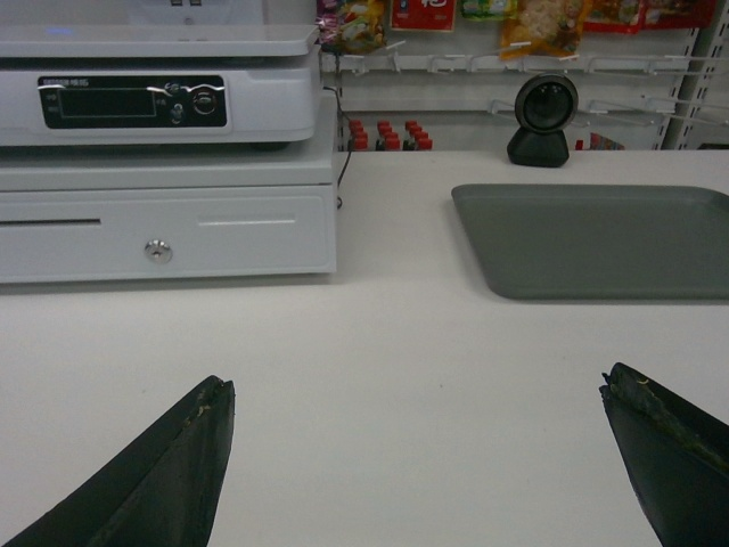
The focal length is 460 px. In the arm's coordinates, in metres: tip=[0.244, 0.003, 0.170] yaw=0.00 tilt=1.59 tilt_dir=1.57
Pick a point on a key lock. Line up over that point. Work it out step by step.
Key lock: pixel (157, 251)
Going straight down, the gripper lands: below the picture
Offset right in the picture ≈ -0.190 m
Offset up in the picture ≈ 0.281 m
Picture right, in the arm's axes = (cos(yaw), sin(yaw)) = (cos(0.00), sin(0.00)) = (1.000, 0.000)
Picture up, in the arm's axes = (-sin(yaw), cos(yaw)) = (0.000, 1.000)
Move = offset right × picture right + offset up × picture up = -0.190 × (1.000, 0.000) + 0.281 × (0.000, 1.000) = (-0.190, 0.281) m
Target = tip + move = (0.244, 0.003) + (-0.190, 0.281) = (0.054, 0.284) m
Length of the move = √((-0.190)² + 0.281²) = 0.339 m
Lined up to begin with (within 0.02 m)? 0.339 ≥ 0.02, so no
